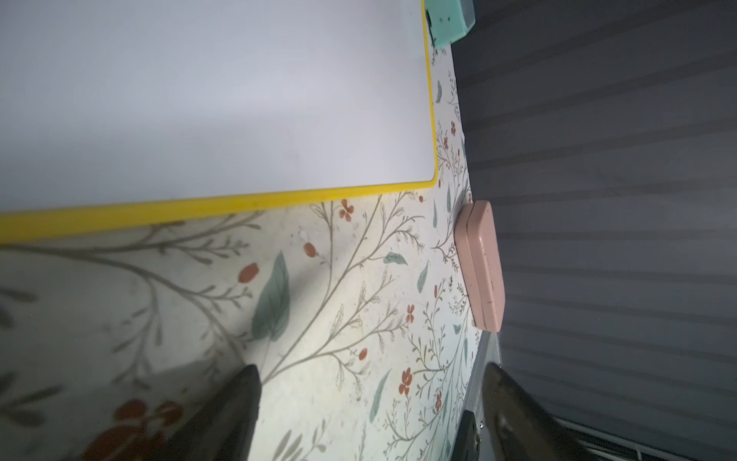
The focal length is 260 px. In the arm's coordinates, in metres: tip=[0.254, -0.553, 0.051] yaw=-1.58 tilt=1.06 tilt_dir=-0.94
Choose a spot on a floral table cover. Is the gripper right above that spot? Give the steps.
Floral table cover: pixel (321, 292)
Spot straight below the gripper: (301, 354)
Offset right in the image ~ 0.012 m
Offset up in the image ~ 0.024 m
Image right, in the arm's axes = (cos(yaw), sin(yaw)) = (cos(-1.58), sin(-1.58)) = (-0.009, -1.000)
Image up, in the arm's axes = (-sin(yaw), cos(yaw)) = (1.000, -0.009)
Move = offset right * image right + offset up * image up = 0.012 * (-0.009, -1.000) + 0.024 * (1.000, -0.009) = (0.024, -0.012) m
New position = tip + move = (0.254, -0.553) + (0.024, -0.012) = (0.278, -0.565) m
Length of the move = sqrt(0.024**2 + (-0.012)**2) = 0.027 m
Lined up (within 0.02 m)? 0.027 >= 0.02, so no
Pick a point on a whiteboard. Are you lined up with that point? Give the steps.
Whiteboard: pixel (185, 100)
Spot straight below the gripper: (301, 354)
Offset right in the image ~ -0.050 m
Offset up in the image ~ 0.088 m
Image right, in the arm's axes = (cos(yaw), sin(yaw)) = (cos(-1.58), sin(-1.58)) = (-0.009, -1.000)
Image up, in the arm's axes = (-sin(yaw), cos(yaw)) = (1.000, -0.009)
Move = offset right * image right + offset up * image up = -0.050 * (-0.009, -1.000) + 0.088 * (1.000, -0.009) = (0.088, 0.049) m
New position = tip + move = (0.254, -0.553) + (0.088, 0.049) = (0.342, -0.504) m
Length of the move = sqrt(0.088**2 + 0.049**2) = 0.101 m
Lined up (within 0.02 m)? 0.101 >= 0.02, so no
